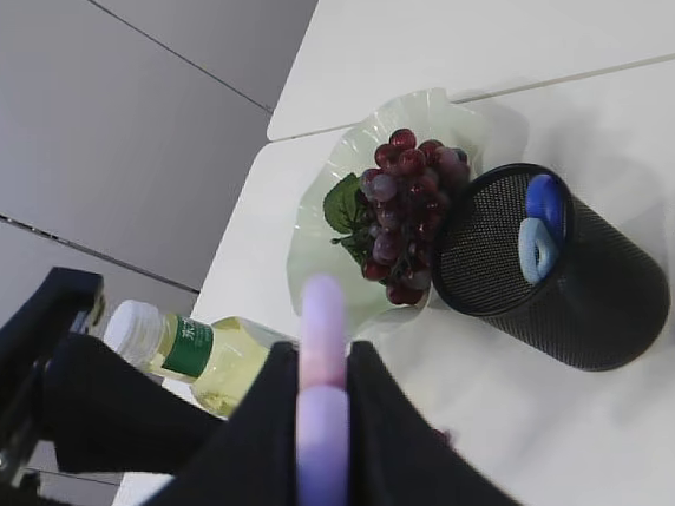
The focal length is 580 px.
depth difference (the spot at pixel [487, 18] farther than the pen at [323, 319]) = 43 cm
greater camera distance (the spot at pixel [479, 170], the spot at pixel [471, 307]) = the spot at pixel [479, 170]
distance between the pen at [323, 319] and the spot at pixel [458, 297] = 20 cm
